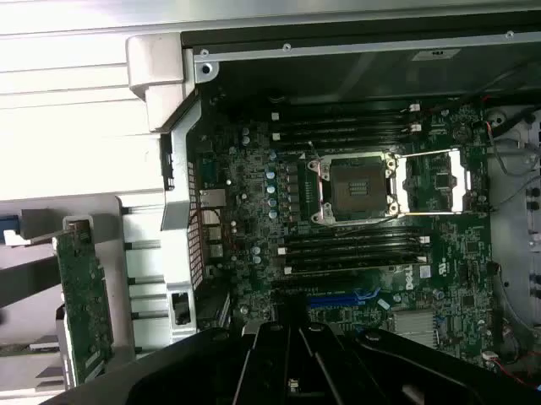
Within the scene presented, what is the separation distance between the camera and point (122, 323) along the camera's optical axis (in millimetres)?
370

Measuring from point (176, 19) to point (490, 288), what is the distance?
17.85 inches

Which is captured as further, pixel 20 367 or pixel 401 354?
pixel 20 367

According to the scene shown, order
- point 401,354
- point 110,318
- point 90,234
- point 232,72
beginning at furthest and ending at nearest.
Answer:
point 110,318, point 90,234, point 232,72, point 401,354

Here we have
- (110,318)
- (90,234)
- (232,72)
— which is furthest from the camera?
(110,318)

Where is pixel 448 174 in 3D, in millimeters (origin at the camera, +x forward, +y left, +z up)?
(356, -192, 35)

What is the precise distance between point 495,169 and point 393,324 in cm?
20.4

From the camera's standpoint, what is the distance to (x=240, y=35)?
20.0 cm

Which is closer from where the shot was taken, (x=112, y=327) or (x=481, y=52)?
(x=481, y=52)

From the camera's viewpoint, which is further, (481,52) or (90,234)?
(90,234)

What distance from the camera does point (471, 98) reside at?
0.351m

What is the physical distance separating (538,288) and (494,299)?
60 mm

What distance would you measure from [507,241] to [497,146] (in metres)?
0.108

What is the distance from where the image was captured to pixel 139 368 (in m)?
0.084

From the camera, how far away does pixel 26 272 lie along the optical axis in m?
0.299

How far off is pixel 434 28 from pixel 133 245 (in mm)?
340

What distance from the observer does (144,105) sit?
1.197 feet

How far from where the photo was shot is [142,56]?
0.656 ft

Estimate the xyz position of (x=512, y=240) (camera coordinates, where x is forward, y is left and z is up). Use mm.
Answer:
(372, -275, -39)

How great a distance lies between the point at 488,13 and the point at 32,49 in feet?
1.412

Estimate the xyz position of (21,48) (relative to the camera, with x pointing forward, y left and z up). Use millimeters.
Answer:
(363, 273, 175)

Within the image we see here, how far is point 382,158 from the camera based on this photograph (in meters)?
0.352

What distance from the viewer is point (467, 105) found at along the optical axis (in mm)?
356
